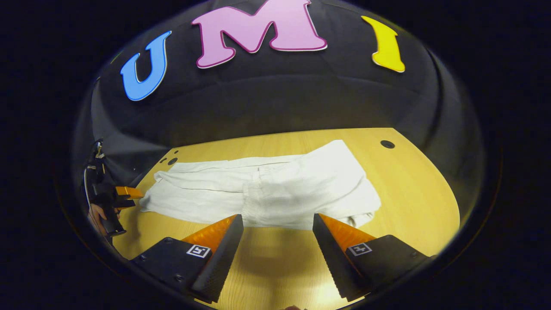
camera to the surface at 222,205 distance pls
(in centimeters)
The depth is 27.1 cm.

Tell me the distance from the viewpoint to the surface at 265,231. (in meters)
Its depth is about 0.216 m.

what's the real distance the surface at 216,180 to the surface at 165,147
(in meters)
Around 0.469 m.

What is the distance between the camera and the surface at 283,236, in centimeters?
Looks like 20.4 cm.

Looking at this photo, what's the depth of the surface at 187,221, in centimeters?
The depth is 23.6 cm.

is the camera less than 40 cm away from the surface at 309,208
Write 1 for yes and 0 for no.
1

